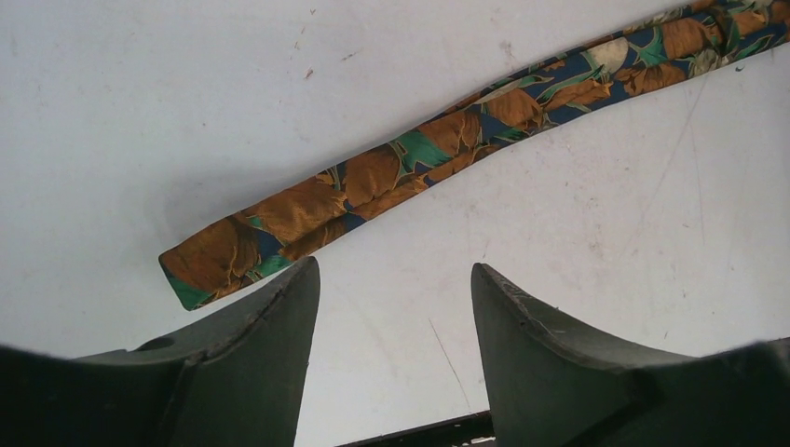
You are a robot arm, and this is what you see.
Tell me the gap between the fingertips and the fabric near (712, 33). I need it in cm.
37.6

